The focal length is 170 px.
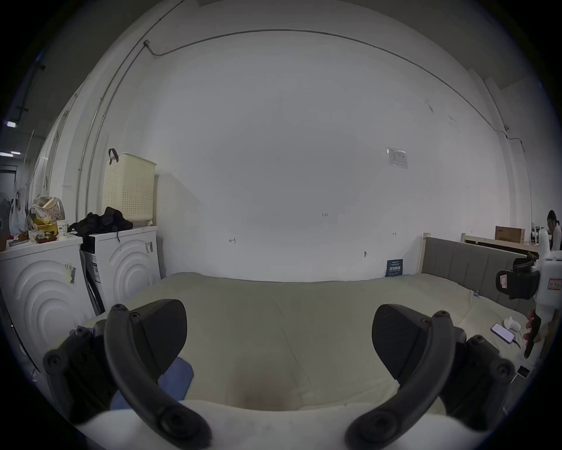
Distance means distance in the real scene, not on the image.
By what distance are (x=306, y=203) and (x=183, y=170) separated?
0.984 m

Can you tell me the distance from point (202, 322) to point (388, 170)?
60.83 inches

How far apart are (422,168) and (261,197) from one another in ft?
4.842

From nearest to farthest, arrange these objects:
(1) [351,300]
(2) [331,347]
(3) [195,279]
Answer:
(2) [331,347] < (1) [351,300] < (3) [195,279]

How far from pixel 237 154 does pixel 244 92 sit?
602 millimetres

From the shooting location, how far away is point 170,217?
1.140 meters

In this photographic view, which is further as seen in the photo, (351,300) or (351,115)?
(351,115)

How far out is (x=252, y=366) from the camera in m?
0.369

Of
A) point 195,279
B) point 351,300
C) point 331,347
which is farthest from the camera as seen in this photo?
point 195,279

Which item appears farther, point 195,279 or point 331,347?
point 195,279

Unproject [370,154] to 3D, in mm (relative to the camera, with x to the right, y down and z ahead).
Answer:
(695, -558, 1101)

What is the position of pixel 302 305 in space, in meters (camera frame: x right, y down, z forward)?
(0.107, 0.401, 0.767)

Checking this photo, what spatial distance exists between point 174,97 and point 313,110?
1.355 metres

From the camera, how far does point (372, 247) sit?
113.9cm

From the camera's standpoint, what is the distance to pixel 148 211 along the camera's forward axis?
3.280 ft

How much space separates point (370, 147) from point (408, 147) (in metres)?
0.442

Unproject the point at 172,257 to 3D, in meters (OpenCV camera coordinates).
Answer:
(-0.890, 0.264, 1.156)

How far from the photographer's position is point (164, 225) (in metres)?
1.144

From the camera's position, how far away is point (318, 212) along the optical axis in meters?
1.128

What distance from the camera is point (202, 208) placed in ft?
3.722

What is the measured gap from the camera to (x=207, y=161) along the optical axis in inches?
43.91

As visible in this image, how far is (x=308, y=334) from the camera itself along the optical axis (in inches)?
21.03
